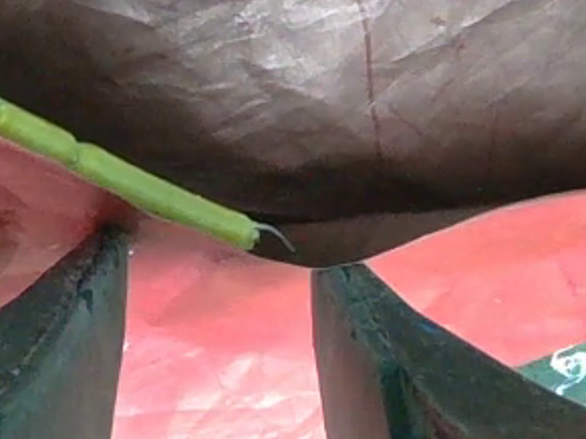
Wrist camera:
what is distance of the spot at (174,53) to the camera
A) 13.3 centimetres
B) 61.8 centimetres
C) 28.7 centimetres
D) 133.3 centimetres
A
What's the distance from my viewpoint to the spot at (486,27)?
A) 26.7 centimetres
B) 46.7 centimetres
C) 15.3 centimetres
C
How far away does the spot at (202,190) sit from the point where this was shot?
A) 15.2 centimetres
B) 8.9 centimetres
A
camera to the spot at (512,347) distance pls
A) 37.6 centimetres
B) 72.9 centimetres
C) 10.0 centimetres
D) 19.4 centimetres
D
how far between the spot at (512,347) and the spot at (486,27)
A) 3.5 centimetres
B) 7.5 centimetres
B
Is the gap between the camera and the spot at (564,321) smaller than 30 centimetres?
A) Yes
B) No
A
